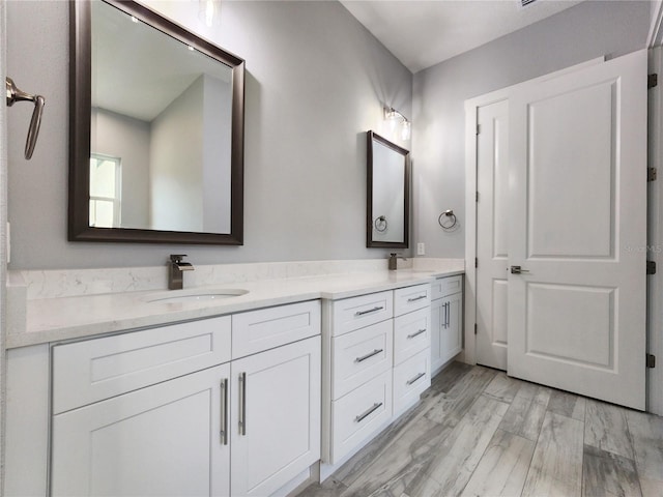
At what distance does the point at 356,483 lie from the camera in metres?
1.31

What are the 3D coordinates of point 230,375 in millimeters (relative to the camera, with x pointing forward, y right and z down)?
(977, -334, 420)

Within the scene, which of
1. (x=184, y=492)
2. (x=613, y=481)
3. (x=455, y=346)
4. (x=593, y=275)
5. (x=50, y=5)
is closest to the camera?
(x=184, y=492)

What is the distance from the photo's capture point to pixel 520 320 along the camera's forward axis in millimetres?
2332

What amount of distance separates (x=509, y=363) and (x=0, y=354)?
2.83 metres

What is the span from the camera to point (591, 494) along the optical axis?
4.13 ft

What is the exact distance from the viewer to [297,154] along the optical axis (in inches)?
75.0

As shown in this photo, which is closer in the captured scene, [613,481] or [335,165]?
[613,481]

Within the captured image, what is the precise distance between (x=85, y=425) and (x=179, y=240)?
797mm

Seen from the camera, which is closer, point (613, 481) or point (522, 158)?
point (613, 481)

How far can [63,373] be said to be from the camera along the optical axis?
68 centimetres

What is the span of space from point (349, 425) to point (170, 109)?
166 cm

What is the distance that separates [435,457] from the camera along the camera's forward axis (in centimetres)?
147

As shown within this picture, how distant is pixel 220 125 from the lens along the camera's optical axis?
1.50 m

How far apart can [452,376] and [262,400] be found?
6.30 ft

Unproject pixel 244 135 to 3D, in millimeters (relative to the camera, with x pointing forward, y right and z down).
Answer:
(1617, -474, -622)

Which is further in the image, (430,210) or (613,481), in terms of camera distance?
(430,210)

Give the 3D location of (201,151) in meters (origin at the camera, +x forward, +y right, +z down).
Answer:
(1.44, -0.63, -0.47)

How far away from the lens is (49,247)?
1044mm

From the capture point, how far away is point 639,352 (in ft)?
6.17

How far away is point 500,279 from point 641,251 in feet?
2.85

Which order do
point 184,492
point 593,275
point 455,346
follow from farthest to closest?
point 455,346
point 593,275
point 184,492

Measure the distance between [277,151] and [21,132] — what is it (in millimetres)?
1081
